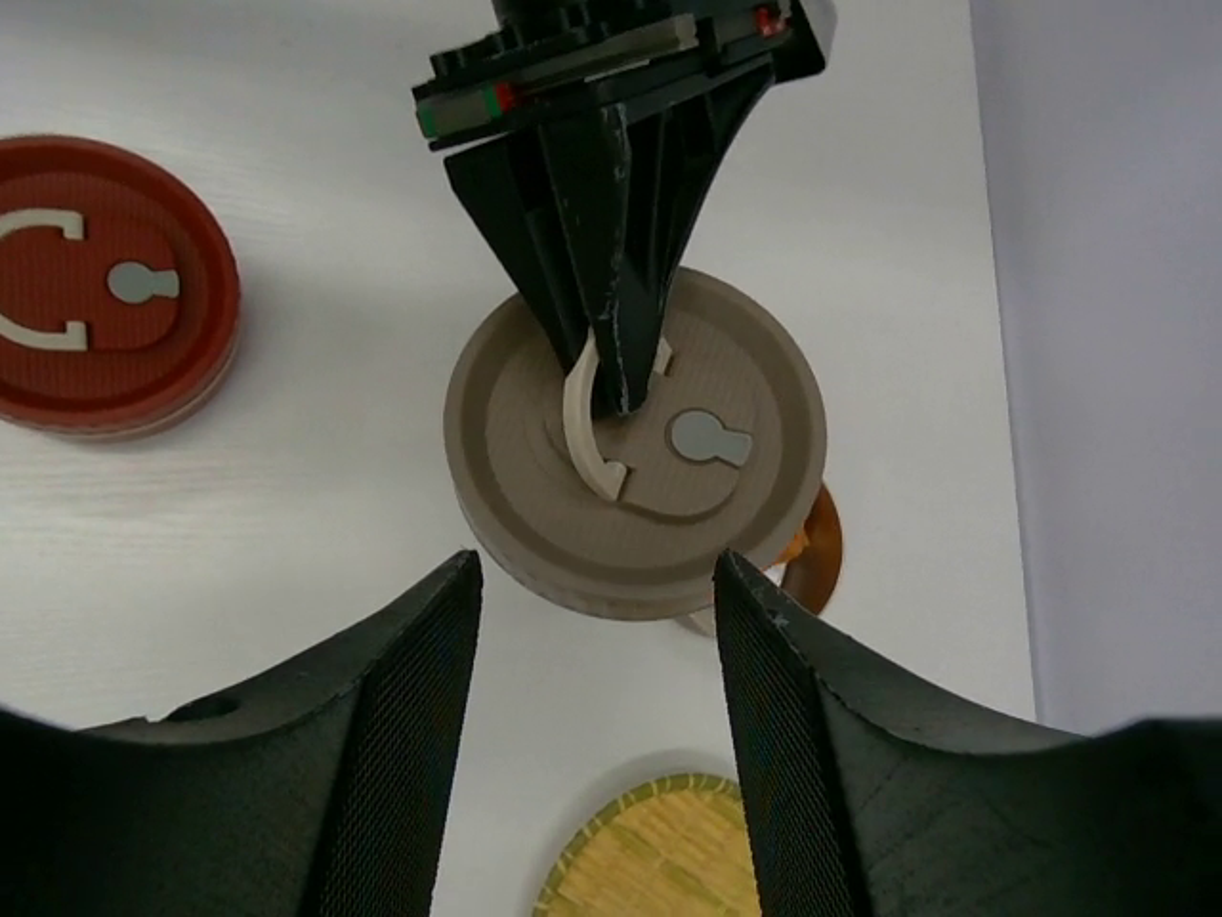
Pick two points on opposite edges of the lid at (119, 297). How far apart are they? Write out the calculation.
Actual size ≈ 11.4 cm
Endpoints: (119, 149), (119, 434)
Size in the image = 434 − 149 = 285 px
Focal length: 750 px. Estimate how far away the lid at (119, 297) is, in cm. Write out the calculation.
Distance from the camera = focal length × actual size ÷ size in the image = 750 × 11.4 ÷ 285 = 30.0 cm
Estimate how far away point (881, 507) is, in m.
0.53
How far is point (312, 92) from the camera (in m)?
0.39
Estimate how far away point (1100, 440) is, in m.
0.54
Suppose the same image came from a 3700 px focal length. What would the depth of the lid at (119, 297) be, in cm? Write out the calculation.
Distance from the camera = focal length × actual size ÷ size in the image = 3700 × 11.4 ÷ 285 = 148.0 cm
